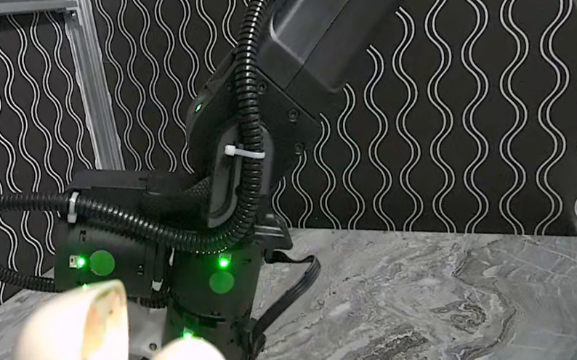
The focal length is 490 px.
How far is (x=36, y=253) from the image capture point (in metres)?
0.746

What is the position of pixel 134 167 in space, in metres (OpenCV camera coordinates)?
(-0.309, -0.025, 0.923)

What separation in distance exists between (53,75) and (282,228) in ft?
2.214

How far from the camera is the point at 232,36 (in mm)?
772

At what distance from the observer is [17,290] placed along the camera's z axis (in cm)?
70.1

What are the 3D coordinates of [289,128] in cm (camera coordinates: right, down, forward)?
(-0.2, -2.6, 26.4)

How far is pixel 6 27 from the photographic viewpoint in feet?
2.311

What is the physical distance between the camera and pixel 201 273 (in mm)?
283

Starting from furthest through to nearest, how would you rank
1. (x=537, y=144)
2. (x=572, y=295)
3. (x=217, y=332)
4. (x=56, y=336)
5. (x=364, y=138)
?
1. (x=364, y=138)
2. (x=537, y=144)
3. (x=572, y=295)
4. (x=217, y=332)
5. (x=56, y=336)

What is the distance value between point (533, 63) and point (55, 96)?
2.340ft

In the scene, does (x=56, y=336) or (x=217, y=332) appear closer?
(x=56, y=336)

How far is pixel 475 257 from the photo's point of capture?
65.0 cm

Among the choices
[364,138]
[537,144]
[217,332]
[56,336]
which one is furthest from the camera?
[364,138]

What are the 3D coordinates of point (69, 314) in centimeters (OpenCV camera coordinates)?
(-3.4, 2.0, 7.1)

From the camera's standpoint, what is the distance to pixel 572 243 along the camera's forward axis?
66.1cm

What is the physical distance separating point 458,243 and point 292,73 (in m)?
0.496

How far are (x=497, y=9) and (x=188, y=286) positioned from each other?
54.3cm

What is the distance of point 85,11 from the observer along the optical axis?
2.718ft

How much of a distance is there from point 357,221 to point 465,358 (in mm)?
347

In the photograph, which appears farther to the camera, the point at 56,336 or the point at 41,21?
the point at 41,21

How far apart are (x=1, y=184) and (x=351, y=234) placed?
0.537m

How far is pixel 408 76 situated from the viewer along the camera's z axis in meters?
0.712
